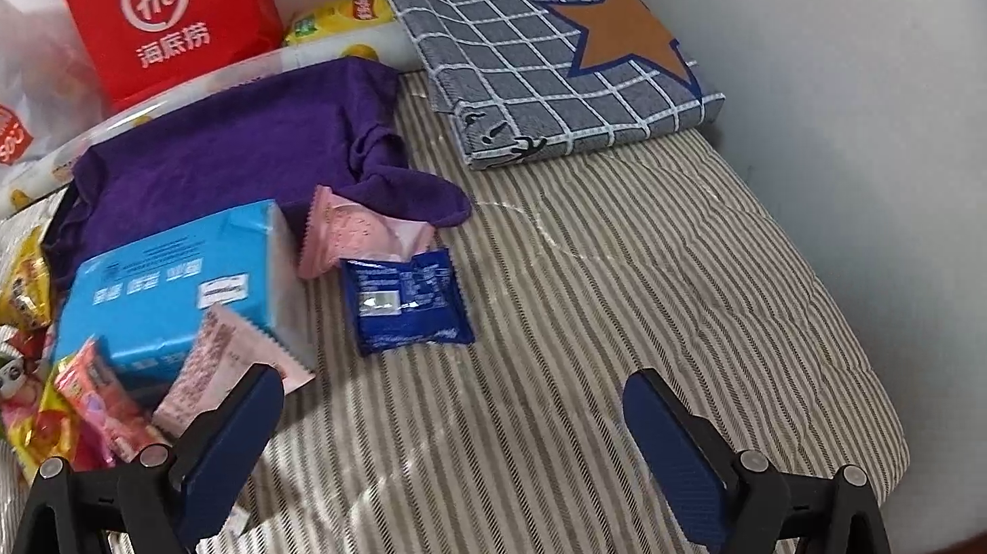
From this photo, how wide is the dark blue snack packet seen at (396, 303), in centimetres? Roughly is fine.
about 6 centimetres
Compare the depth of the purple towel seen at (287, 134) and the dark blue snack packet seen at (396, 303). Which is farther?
the purple towel
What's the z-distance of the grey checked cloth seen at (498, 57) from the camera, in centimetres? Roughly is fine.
about 33 centimetres
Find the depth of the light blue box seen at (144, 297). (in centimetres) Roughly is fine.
about 17 centimetres
